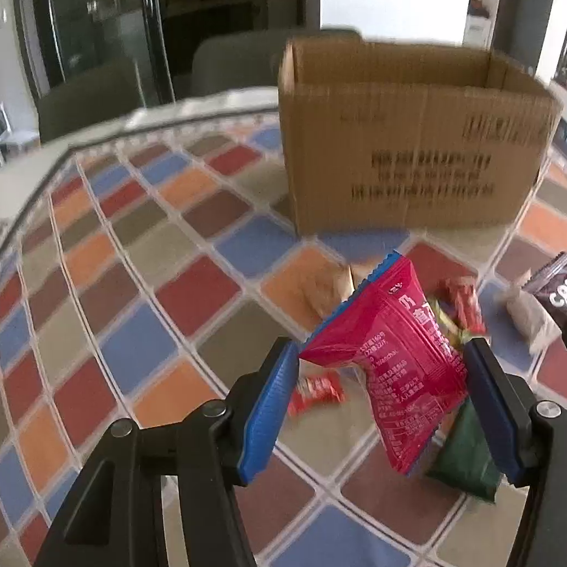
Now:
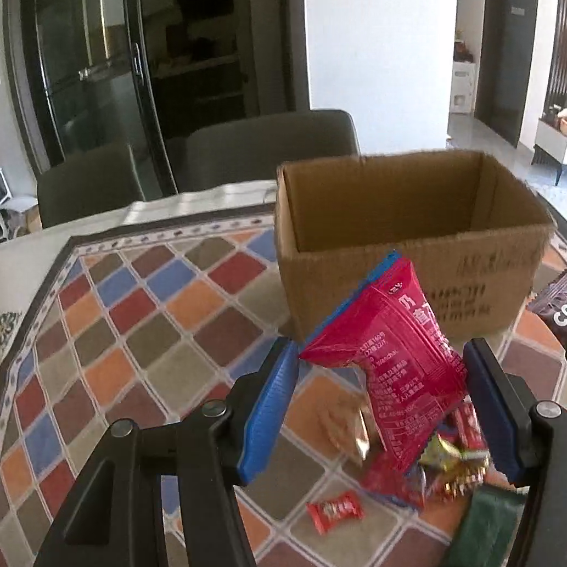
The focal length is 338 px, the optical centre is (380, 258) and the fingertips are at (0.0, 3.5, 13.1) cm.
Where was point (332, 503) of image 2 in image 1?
[308, 379]
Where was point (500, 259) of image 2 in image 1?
[507, 128]
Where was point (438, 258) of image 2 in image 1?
[443, 114]
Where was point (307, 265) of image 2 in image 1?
[309, 99]
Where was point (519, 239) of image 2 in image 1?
[527, 110]
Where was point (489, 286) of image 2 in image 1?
[494, 159]
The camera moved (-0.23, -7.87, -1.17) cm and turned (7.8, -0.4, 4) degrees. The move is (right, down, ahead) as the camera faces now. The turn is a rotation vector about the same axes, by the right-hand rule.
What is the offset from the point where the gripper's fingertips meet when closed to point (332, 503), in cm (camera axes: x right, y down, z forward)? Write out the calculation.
Match in image 1: (308, 379)
Lens distortion: too large to triangulate
Depth: about 21.1 cm
Right of the camera: about -3.7 cm
Down from the camera: about 19.1 cm
Offset = (right, down, depth) - fingertips = (-3.7, 19.1, 21.1) - (0.0, 3.5, 13.1) = (-3.7, 15.6, 8.0) cm
Is that point where the fingertips would close? no
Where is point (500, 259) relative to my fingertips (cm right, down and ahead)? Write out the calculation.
Match in image 1: (507, 128)
Lens distortion: too large to triangulate
Depth: about 26.8 cm
Right of the camera: about 10.0 cm
Down from the camera: about 0.1 cm
Offset = (right, down, depth) - fingertips = (10.0, 0.1, 26.8) - (0.0, 3.5, 13.1) = (10.0, -3.4, 13.7) cm
Is that point where the fingertips would close? no
